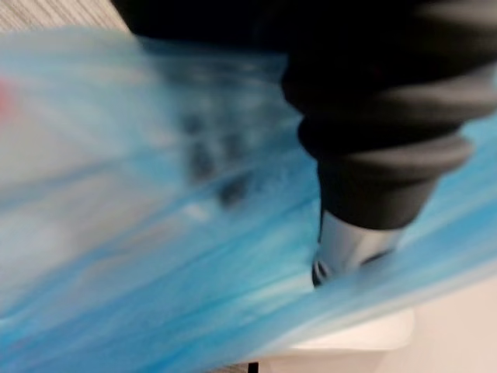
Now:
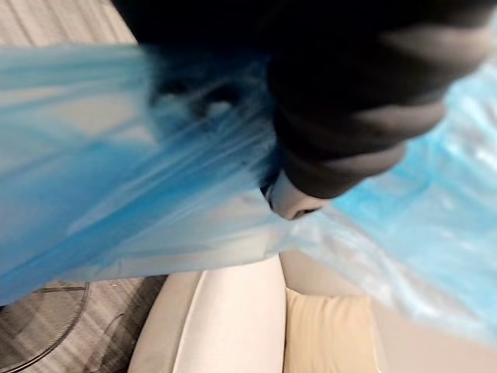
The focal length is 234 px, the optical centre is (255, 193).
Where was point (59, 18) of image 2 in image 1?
out of view
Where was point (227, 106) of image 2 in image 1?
moved
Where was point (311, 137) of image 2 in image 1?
on the gripper
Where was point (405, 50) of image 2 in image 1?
on the gripper
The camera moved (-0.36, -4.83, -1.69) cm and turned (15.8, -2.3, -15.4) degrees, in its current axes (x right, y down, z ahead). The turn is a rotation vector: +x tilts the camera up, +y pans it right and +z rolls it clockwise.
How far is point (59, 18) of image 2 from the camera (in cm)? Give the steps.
In image 1: out of view, so can't triangulate
Estimated depth ≈ 70.2 cm
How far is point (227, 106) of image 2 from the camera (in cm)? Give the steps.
In image 1: it moved, so can't triangulate
Estimated depth ≈ 9.9 cm
